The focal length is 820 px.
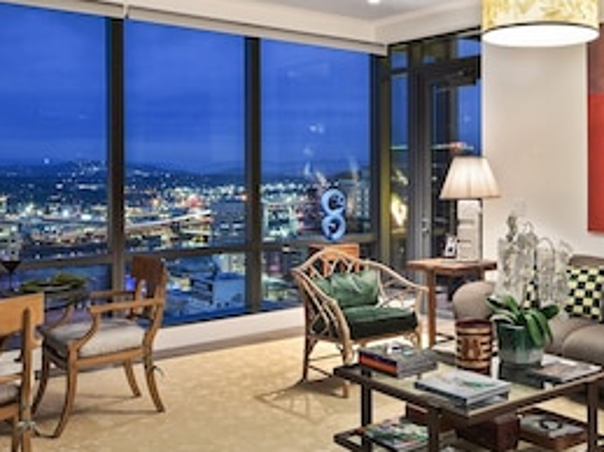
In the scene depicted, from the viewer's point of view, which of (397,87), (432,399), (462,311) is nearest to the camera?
(432,399)

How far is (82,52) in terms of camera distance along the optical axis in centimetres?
662

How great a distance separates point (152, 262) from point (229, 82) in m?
2.56

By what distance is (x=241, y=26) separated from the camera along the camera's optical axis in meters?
6.92

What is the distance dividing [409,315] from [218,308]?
2.28 meters

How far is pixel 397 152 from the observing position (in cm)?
774

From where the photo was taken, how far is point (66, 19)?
6538 millimetres

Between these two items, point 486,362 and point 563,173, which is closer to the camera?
point 486,362

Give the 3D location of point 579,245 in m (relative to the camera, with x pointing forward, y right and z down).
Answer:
(5.64, 1.98, 0.13)

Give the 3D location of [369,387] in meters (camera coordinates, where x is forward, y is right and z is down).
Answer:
(3.67, 0.31, 0.74)

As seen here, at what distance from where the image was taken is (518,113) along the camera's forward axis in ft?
20.3

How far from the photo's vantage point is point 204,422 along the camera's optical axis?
4.58 m

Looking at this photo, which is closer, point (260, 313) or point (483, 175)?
point (483, 175)

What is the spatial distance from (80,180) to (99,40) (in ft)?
3.46

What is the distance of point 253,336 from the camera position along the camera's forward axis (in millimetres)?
7047

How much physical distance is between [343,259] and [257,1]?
2.27 m

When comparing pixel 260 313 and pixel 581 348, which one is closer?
pixel 581 348

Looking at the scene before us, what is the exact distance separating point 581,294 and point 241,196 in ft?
10.7

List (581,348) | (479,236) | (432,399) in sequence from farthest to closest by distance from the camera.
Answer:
(479,236) → (581,348) → (432,399)

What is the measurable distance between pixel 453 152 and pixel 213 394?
10.4ft

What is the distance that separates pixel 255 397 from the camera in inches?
200

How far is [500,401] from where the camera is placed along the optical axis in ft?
10.4

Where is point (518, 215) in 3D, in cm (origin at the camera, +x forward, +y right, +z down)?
(619, 168, -9)
